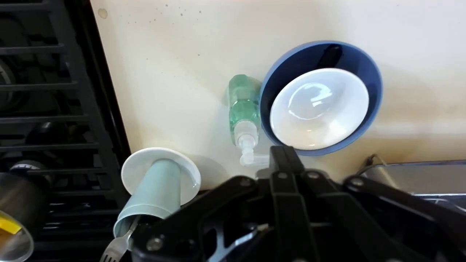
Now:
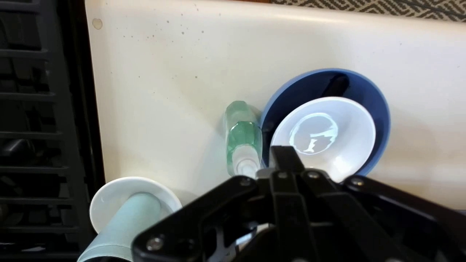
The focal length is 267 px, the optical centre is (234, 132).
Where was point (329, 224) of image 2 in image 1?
on the gripper
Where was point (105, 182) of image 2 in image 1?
[130, 152]
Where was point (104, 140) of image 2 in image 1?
[124, 117]
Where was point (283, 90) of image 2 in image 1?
[278, 66]
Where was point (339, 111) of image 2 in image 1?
[334, 80]
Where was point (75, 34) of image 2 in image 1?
[84, 25]
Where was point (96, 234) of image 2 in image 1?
[129, 195]
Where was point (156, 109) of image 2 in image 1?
[166, 87]
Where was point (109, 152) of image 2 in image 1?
[130, 127]
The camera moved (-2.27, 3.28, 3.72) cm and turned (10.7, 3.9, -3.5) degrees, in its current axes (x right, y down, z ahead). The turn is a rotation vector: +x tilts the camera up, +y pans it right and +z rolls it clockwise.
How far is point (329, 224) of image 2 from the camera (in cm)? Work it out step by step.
Match in image 1: it moves with the camera, so can't triangulate
Depth ≈ 9.6 cm
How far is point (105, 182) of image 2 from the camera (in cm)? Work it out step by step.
Match in image 1: (130, 152)
Lens distortion: small
With the camera's turn undone = (130, 152) rotated by (-10.7, -3.9, 3.5) degrees = (102, 197)
Disparity in y = 197 - 182 = 15 px
Pixels from centre = 197 - 132 = 65 px
Depth = (focal length * move down - pixels from centre * move ahead) / disparity = (267 * 3.28 - 65 * 3.72) / 15 = (875.76 - 241.8) / 15 = 633.96 / 15 = 42.3 cm
